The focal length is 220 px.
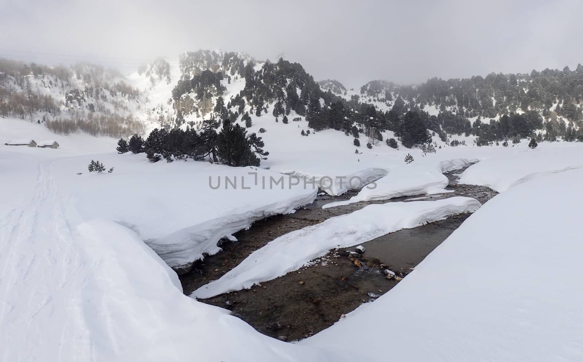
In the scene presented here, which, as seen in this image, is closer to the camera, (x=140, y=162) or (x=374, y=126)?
(x=140, y=162)

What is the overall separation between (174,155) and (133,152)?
1106 centimetres

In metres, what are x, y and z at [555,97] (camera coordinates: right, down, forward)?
(92.06, -29.22, 77.75)

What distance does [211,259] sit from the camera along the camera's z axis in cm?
926

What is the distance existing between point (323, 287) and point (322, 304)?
0.77 m

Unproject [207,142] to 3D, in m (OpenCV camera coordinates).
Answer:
(-10.30, -4.69, 27.34)

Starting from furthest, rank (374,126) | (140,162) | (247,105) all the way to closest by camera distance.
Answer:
1. (247,105)
2. (374,126)
3. (140,162)

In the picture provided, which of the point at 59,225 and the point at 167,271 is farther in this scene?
the point at 59,225

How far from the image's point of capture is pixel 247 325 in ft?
10.8

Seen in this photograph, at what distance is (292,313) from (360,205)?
10.4m

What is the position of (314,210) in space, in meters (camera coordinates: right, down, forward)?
(1.53, 1.98, 14.76)

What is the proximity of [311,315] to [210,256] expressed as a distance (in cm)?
534

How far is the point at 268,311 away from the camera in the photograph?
616cm

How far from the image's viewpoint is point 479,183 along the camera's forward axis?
63.8 feet

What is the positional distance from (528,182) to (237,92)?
77.7m

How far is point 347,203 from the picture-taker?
15.9m

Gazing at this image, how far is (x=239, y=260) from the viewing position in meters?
9.01

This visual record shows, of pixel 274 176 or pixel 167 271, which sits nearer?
pixel 167 271

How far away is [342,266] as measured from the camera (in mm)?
8164

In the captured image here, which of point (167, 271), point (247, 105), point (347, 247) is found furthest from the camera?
point (247, 105)

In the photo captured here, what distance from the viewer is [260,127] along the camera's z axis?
56094 millimetres

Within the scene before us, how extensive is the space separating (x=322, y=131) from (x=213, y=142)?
33505 mm

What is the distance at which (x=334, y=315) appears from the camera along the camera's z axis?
231 inches
